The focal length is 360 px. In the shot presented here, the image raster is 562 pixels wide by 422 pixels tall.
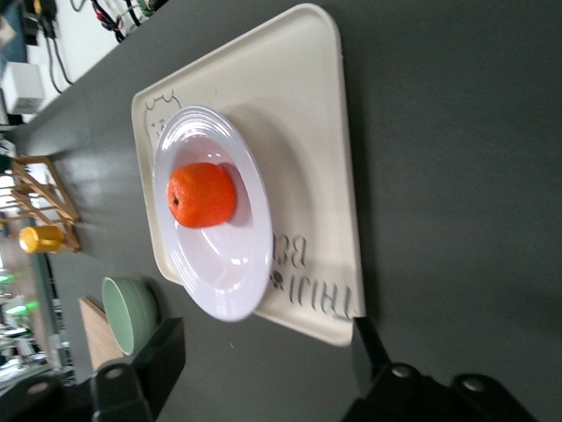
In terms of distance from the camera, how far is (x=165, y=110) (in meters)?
0.462

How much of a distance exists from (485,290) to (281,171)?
0.183 metres

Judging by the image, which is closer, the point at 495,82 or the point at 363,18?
the point at 495,82

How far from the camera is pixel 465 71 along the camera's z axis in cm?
19.8

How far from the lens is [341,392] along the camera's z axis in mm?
312

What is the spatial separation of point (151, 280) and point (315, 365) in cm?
37.5

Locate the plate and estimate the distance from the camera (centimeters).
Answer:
(221, 282), 39.2 centimeters

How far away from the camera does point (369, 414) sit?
0.283 feet

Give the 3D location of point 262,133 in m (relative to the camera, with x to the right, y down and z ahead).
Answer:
(-0.017, -0.071, 0.331)

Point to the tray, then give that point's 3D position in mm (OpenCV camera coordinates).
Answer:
(309, 123), at (23, -69, 285)

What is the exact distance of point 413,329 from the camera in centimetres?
25.0

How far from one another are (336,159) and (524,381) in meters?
0.180

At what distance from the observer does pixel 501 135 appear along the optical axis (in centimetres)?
19.0

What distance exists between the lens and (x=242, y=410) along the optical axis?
45.5 centimetres

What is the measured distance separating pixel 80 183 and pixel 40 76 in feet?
1.297

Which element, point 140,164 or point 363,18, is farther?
point 140,164

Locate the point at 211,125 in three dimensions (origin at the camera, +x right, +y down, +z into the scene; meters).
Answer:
(-0.063, -0.078, 0.332)

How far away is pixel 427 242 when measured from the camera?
0.759 feet
